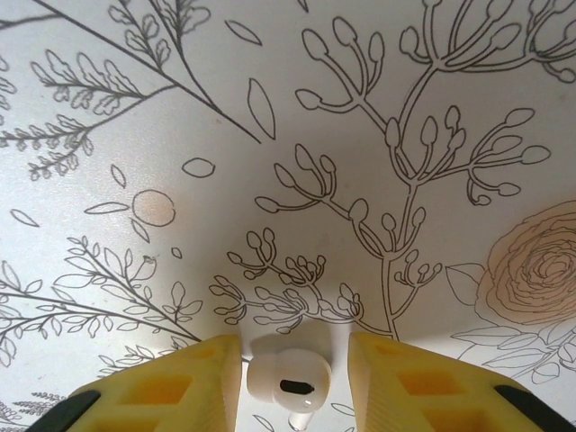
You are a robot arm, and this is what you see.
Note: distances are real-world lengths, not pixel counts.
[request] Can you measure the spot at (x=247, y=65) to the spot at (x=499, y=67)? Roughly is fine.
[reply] About 2 inches.
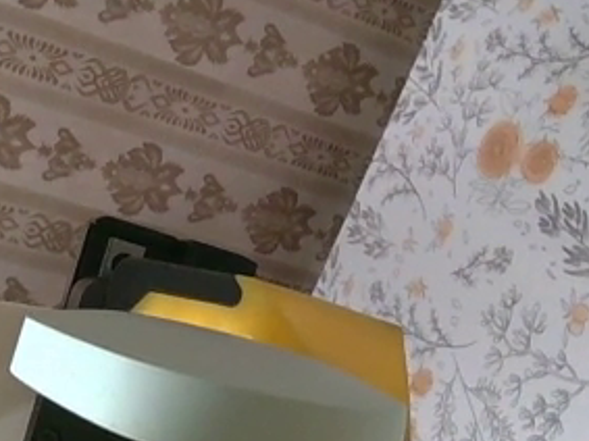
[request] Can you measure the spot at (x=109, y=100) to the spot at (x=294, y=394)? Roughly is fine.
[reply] About 24 inches.
